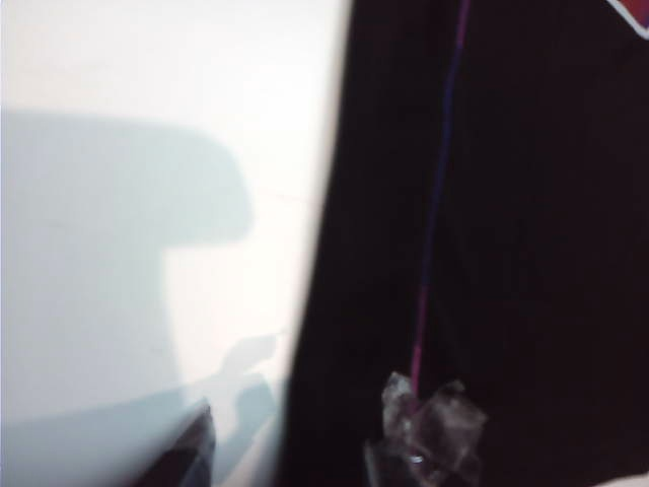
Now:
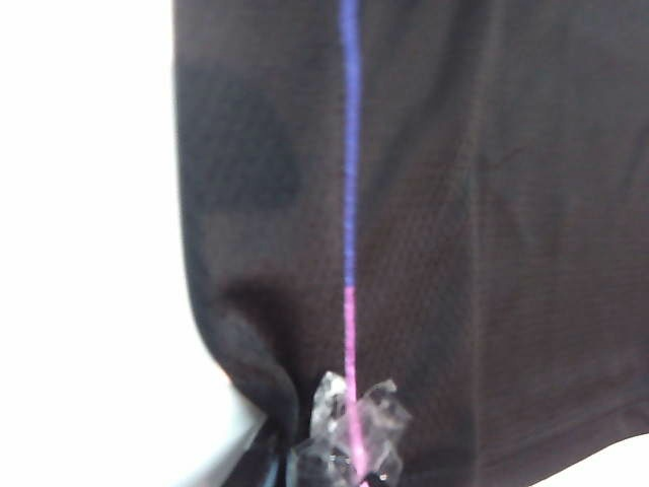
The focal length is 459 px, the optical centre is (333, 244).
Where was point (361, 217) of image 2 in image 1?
[430, 271]
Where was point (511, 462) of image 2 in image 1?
out of view
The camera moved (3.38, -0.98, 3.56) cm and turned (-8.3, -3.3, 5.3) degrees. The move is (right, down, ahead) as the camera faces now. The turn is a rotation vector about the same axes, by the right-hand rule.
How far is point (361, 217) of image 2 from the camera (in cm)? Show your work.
Match in image 1: (430, 271)
Lens distortion: small
Corrected for the turn = (430, 271) rotated by (8.3, 3.3, -5.3) degrees = (457, 194)
Parallax in x = 457 − 361 = 96 px
Pixels from centre = 457 − 333 = 124 px
Depth = (focal length × move right − pixels from centre × move ahead) / parallax = (459 × 3.38 − 124 × 3.56) / 96 = (1551.42 − 441.44) / 96 = 1109.98 / 96 = 11.6 cm
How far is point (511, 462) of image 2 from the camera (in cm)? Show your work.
Match in image 1: out of view, so can't triangulate
Estimated depth ≈ 16.6 cm
